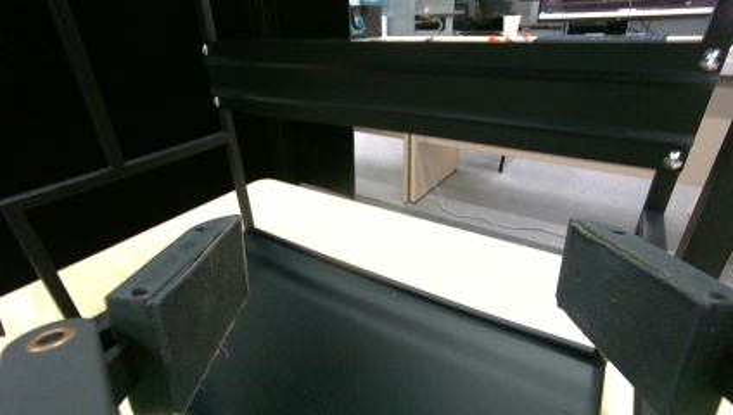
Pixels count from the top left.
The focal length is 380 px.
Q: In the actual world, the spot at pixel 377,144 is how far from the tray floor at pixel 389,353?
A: about 219.7 centimeters
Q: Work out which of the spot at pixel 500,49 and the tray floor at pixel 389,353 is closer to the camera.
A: the spot at pixel 500,49
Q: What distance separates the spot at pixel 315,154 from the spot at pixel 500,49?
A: about 139.5 centimeters
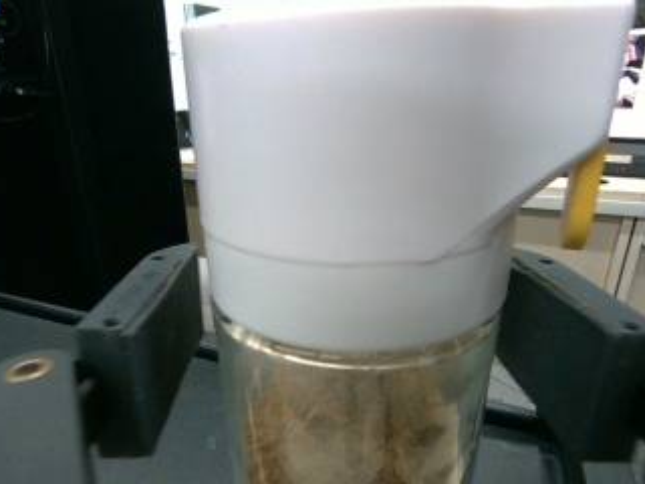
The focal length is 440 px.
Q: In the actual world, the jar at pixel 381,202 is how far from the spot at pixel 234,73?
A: about 2.4 centimeters
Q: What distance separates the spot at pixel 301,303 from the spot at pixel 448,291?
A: about 2.0 centimeters
